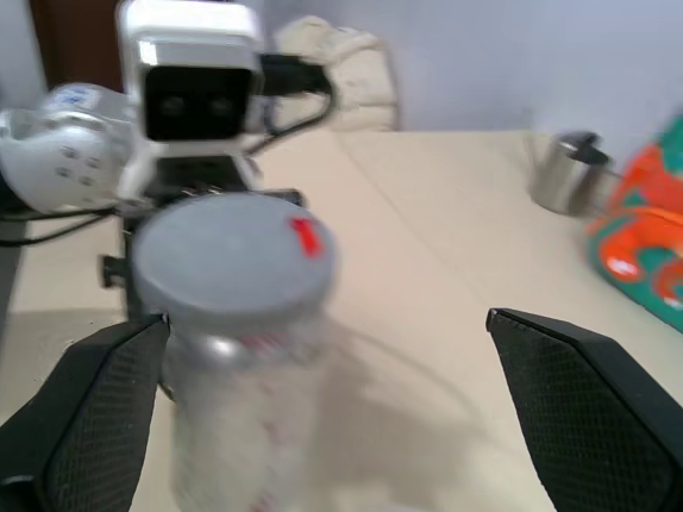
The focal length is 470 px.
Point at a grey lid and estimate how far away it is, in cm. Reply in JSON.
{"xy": [224, 262], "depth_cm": 11.6}
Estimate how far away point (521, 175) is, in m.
0.674
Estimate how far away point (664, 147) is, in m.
0.448
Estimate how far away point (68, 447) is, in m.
0.060
